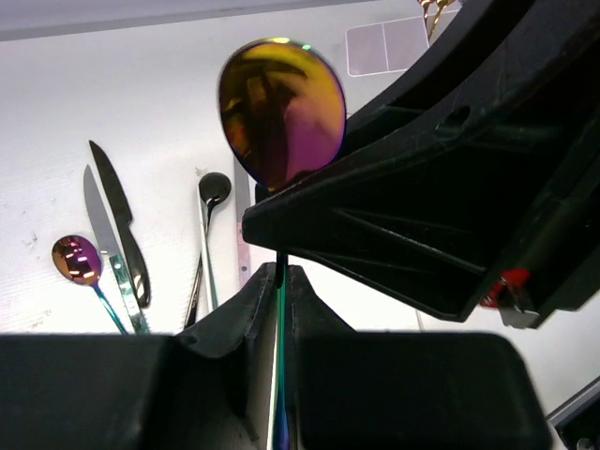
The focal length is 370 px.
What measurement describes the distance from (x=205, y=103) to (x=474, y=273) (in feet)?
1.544

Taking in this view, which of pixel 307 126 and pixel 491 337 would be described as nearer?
pixel 491 337

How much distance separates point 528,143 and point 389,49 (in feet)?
1.567

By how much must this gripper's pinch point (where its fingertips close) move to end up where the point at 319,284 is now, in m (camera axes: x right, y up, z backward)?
(0.033, -0.047, -0.285)

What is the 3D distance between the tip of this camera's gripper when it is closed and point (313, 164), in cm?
5.2

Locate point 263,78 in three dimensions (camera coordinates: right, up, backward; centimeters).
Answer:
(-0.9, 4.3, -10.4)

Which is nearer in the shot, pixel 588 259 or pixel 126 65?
pixel 588 259

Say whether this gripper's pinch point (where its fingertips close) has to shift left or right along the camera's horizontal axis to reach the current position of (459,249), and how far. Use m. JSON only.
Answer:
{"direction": "right", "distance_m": 0.051}

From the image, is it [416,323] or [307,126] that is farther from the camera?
[416,323]

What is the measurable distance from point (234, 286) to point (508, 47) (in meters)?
0.368

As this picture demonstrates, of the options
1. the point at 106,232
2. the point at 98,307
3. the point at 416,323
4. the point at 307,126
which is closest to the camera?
the point at 307,126

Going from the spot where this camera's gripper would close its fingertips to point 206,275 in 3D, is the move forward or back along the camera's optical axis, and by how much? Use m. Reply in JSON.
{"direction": "forward", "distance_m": 0.253}

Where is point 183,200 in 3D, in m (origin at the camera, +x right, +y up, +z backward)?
(-0.135, 0.037, -0.436)

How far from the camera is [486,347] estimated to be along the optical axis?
0.033m

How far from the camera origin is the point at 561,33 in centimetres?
6.5

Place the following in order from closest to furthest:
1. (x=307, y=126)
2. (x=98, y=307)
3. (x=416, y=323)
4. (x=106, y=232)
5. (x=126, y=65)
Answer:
(x=307, y=126) → (x=98, y=307) → (x=106, y=232) → (x=416, y=323) → (x=126, y=65)

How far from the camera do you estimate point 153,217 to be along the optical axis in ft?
1.377

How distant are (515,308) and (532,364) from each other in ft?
0.275

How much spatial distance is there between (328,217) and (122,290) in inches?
13.18

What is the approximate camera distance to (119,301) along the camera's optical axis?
378mm

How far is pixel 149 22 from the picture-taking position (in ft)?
1.754

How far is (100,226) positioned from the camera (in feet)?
1.315

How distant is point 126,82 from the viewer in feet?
1.576

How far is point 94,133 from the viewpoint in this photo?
44.3 cm

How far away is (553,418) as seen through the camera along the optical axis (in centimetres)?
2.9

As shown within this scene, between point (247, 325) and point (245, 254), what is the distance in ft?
1.122

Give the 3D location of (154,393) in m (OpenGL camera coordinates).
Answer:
(-0.014, -0.016, -0.037)
